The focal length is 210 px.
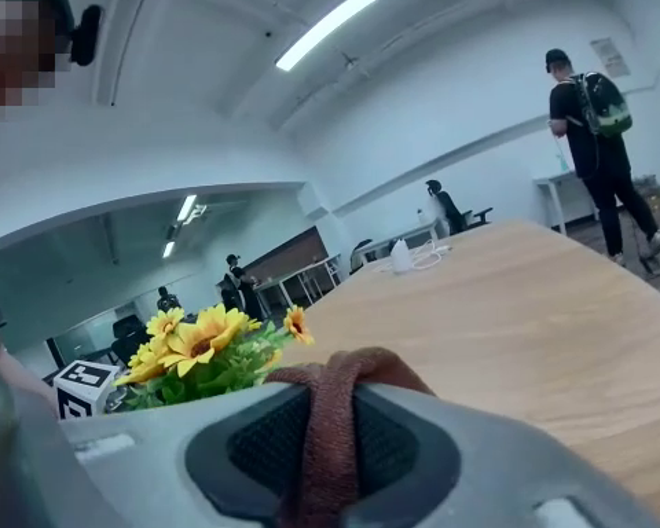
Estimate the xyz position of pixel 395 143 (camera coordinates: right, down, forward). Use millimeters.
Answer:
(912, -1706, 2657)

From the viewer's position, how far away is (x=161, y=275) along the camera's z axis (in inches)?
190.69

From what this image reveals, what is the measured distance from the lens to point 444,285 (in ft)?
1.410

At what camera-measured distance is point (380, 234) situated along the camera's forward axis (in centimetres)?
332.0

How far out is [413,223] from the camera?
9.679 ft

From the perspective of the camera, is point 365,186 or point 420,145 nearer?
point 420,145

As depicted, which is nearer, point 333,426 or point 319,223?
point 333,426

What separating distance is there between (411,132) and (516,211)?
174.0 centimetres

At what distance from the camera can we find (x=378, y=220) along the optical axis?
10.686 ft

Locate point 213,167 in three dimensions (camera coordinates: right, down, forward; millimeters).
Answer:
(-1376, -1167, 2185)

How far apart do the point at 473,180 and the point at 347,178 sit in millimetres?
1855

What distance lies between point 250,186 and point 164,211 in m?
2.965

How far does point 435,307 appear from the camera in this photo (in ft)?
1.174

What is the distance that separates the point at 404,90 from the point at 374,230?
6.952ft

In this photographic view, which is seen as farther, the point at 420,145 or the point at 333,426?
the point at 420,145

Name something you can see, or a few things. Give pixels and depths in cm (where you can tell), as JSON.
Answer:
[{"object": "person", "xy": [596, 129]}, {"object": "plant", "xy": [197, 348]}, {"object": "cloth", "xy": [329, 443], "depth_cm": 8.4}]

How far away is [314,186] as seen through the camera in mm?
3452

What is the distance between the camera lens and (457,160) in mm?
2364
